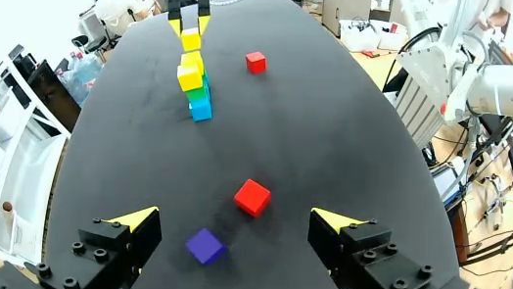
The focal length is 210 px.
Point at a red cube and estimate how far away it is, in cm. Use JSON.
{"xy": [251, 199], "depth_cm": 22.4}
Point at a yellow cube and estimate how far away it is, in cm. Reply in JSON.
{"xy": [188, 74], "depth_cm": 28.1}
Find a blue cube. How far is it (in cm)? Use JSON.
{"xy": [199, 107], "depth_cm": 31.9}
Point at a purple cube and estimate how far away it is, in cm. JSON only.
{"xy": [206, 248], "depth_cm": 19.5}
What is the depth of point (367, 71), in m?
1.502
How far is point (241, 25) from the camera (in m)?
0.544
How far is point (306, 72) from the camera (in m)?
0.378
